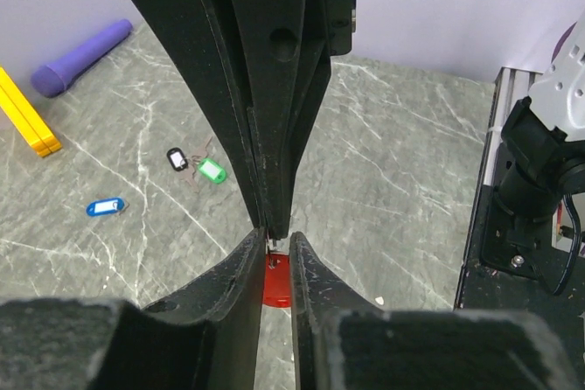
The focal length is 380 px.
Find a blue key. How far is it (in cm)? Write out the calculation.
Pixel: (105, 207)
Opposite edges: (85, 211), (124, 203)
Span in pixels = sqrt((124 - 85)^2 + (211 - 203)^2) = 40 px
Actual span: about 5.1 cm
Depth = focal length * actual span / span in pixels = 380 * 5.1 / 40 = 48.4 cm
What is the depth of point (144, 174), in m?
0.526
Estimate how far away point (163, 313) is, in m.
0.069
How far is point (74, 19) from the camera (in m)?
0.663
